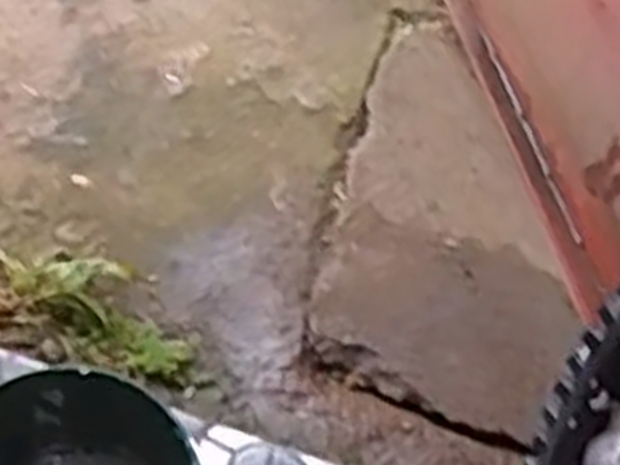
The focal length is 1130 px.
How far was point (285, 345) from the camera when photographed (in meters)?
1.028

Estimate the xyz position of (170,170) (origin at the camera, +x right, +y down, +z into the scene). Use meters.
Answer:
(-0.140, -0.063, 1.132)

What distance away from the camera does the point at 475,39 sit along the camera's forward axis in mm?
1181

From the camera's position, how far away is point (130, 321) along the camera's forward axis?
3.353 ft

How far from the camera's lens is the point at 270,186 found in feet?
3.689

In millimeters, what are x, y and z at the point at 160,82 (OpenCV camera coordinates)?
(-158, -159, 1194)

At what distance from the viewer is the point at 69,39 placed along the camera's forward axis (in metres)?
1.214

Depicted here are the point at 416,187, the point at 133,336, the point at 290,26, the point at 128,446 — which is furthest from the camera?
the point at 290,26

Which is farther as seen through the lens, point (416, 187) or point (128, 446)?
point (416, 187)

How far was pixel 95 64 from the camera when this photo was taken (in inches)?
47.04

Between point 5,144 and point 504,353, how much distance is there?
0.529 meters

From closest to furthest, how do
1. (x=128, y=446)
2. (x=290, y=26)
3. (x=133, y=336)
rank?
(x=128, y=446) → (x=133, y=336) → (x=290, y=26)

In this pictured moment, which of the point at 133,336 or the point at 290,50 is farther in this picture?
the point at 290,50

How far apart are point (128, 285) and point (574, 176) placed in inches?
16.45

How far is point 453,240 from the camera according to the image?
109.4 cm

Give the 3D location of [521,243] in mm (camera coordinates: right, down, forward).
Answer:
(202, 11, 1092)

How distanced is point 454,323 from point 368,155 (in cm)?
20.5

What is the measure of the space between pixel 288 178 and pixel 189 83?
0.163m

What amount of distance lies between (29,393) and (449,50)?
66.6 cm

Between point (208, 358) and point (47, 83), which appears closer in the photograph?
point (208, 358)

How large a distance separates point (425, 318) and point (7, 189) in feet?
1.395

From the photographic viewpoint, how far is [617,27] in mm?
890

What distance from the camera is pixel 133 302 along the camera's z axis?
1.033m
